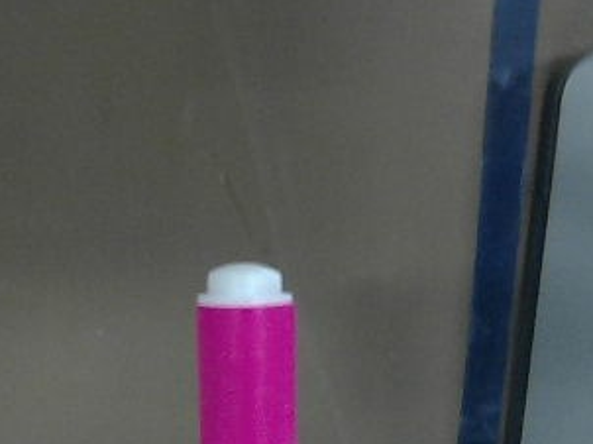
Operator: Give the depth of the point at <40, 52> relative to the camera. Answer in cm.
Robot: 19.5cm
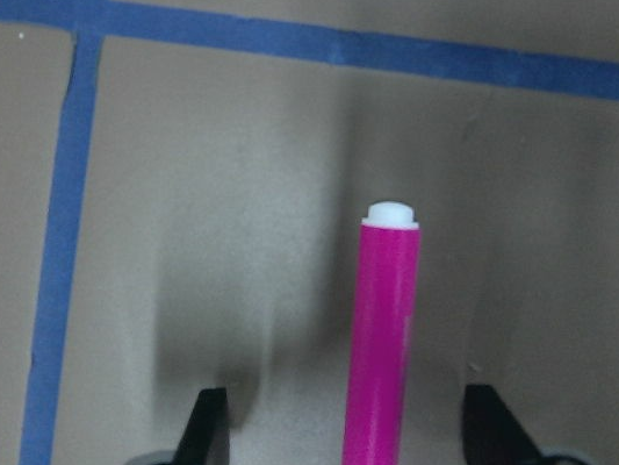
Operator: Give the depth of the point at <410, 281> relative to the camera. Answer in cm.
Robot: 14.7cm
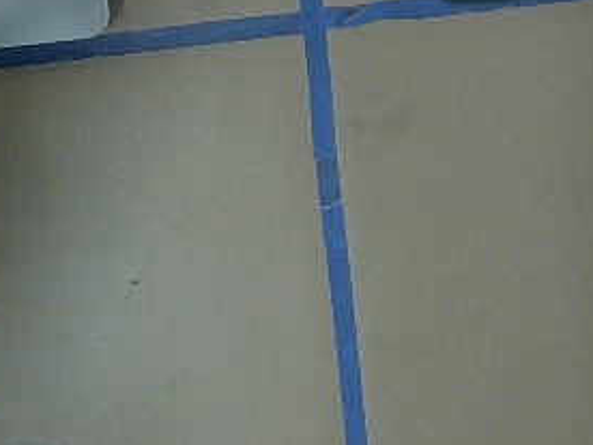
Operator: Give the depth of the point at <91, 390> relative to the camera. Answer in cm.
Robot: 47.6cm
